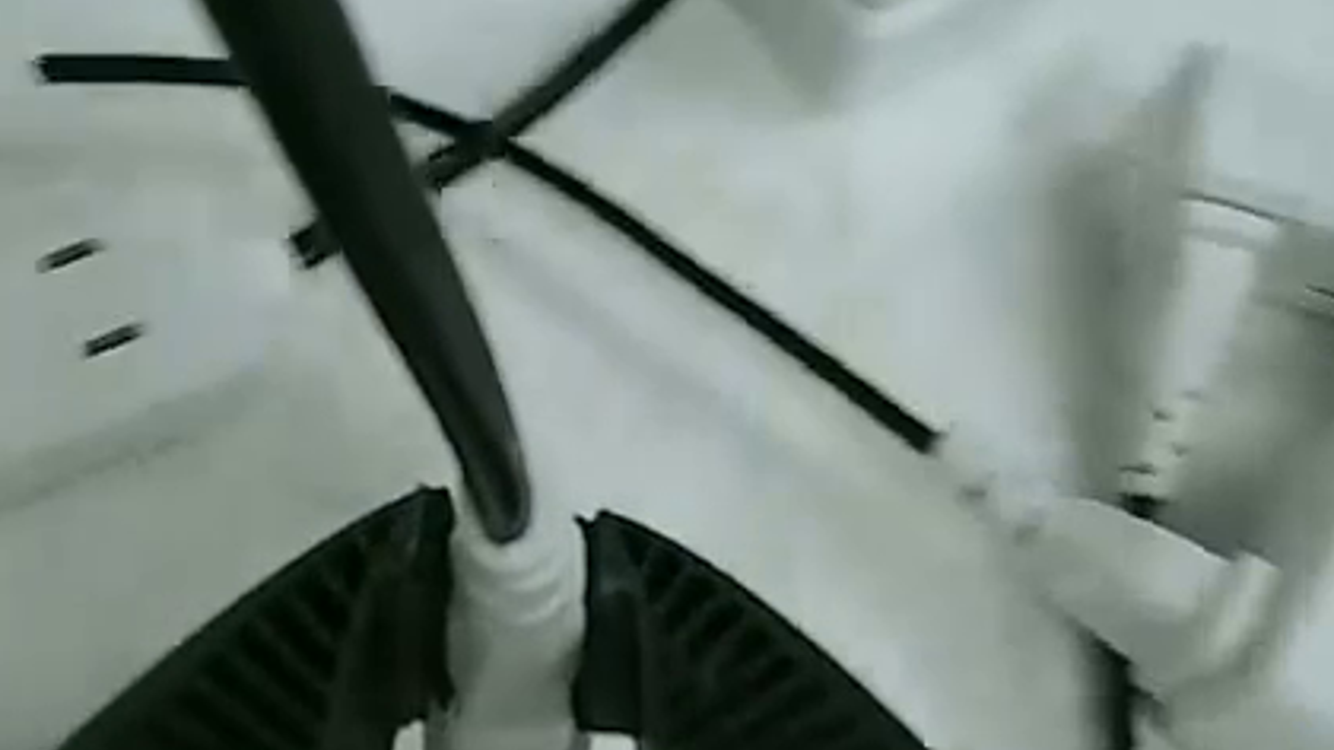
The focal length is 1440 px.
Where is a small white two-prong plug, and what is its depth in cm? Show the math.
Position in the image: (500, 691)
Opposite edges: (446, 641), (582, 641)
Apparent span = 582 - 446 = 136 px
Actual span: about 1.2 cm
Depth = focal length * actual span / apparent span = 1440 * 1.2 / 136 = 12.7 cm
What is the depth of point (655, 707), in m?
0.104
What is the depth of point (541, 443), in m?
0.196
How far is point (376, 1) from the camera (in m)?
0.229
